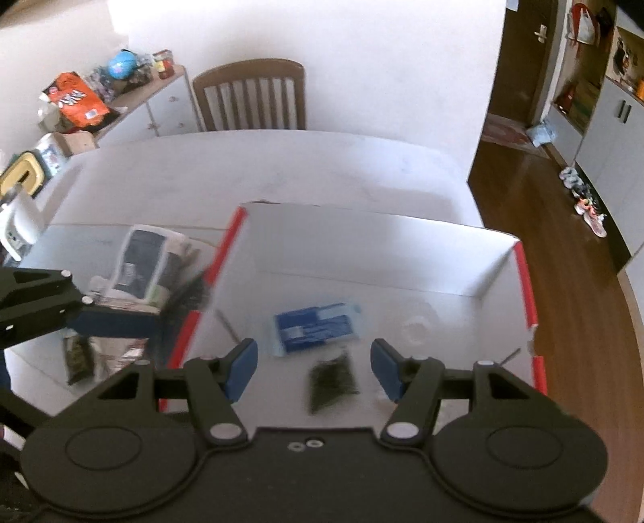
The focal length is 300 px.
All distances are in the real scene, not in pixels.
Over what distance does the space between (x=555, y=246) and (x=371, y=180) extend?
4.532ft

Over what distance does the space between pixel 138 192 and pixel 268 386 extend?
1.443 ft

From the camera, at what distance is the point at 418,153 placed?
0.485 metres

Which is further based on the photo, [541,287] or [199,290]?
[541,287]

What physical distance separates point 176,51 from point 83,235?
1031mm

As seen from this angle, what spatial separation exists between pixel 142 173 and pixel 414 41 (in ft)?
2.887

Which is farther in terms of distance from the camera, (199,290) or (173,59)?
(173,59)

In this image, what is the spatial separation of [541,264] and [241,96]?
1506 mm

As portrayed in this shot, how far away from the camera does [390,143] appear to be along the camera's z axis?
1.659 feet

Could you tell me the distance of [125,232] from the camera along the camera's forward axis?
415 mm

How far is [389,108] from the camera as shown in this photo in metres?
0.936

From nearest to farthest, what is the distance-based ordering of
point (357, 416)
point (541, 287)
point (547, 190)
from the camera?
point (357, 416)
point (541, 287)
point (547, 190)

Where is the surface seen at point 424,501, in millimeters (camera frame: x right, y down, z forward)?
(18, 37, 36)

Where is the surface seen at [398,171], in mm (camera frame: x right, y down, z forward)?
(135, -165, 455)

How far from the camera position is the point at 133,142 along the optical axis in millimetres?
620

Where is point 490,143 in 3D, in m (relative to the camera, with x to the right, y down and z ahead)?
(1.237, -0.916, 1.704)

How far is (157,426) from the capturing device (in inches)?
2.04

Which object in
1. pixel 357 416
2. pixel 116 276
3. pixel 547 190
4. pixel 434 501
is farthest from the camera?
pixel 547 190

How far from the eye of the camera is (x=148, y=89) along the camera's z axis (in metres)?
0.855

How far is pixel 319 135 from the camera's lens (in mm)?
533

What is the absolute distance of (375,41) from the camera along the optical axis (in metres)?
0.755

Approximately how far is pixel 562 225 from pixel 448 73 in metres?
1.194

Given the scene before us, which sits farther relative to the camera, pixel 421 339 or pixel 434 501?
pixel 421 339
